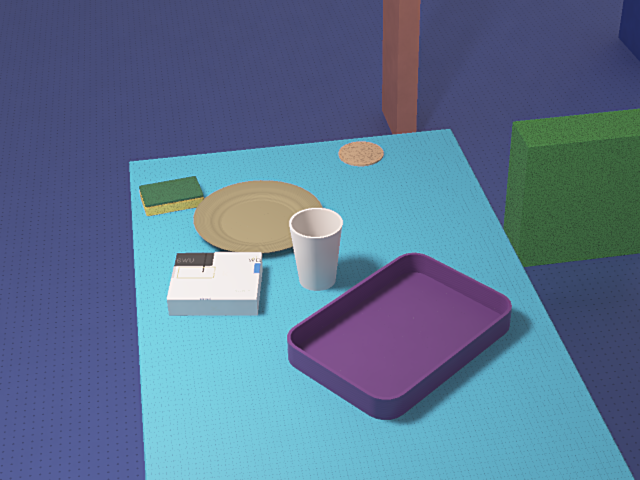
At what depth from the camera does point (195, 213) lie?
1.985 metres

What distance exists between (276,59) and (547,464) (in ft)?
9.862

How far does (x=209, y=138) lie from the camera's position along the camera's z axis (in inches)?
150.71

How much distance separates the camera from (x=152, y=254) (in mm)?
1916

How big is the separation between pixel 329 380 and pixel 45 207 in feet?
6.865

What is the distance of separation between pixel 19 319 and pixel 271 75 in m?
1.546

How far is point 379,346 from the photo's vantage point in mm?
1704

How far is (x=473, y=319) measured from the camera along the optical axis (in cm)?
175.2

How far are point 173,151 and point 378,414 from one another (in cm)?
232.2

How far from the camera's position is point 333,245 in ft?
5.817

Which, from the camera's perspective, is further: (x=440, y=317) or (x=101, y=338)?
(x=101, y=338)

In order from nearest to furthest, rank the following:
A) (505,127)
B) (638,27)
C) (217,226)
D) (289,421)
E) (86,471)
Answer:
(289,421) → (217,226) → (86,471) → (505,127) → (638,27)

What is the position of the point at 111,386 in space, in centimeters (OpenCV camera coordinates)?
(-52.2, 36.7, 283.0)

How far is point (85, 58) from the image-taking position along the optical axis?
14.269ft

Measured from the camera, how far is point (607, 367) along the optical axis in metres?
2.847

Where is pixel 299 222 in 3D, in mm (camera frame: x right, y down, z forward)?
(-33, -28, 1813)

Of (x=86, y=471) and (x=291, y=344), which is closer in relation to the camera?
(x=291, y=344)
